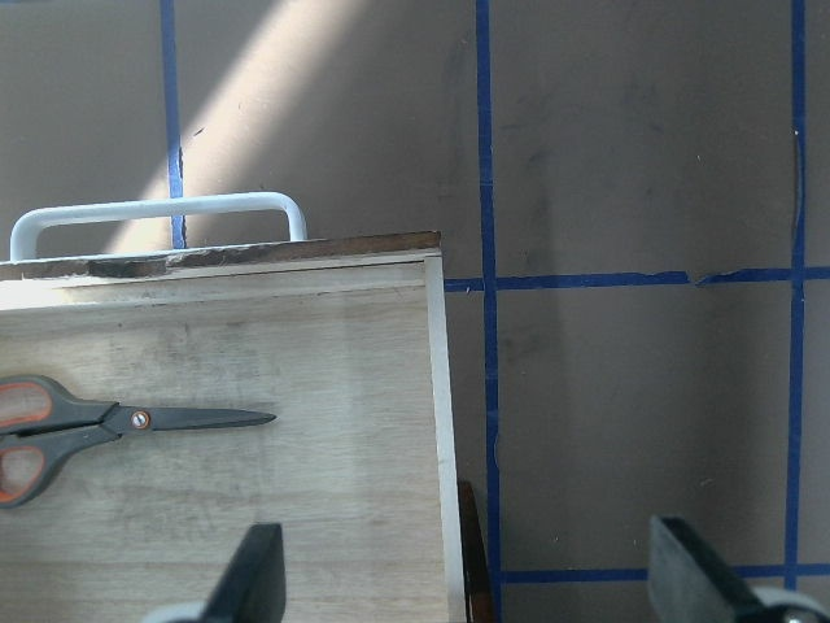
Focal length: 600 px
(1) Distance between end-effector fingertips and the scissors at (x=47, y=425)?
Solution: 30.2 centimetres
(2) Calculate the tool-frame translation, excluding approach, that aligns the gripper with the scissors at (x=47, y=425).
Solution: left 23.3 centimetres, down 2.8 centimetres
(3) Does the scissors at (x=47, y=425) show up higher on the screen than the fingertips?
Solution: yes
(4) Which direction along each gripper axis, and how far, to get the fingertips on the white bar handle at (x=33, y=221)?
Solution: left 22.7 centimetres, up 9.1 centimetres, forward 18.0 centimetres
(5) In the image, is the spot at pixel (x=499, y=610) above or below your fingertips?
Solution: below
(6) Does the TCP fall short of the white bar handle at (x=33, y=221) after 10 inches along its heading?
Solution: no
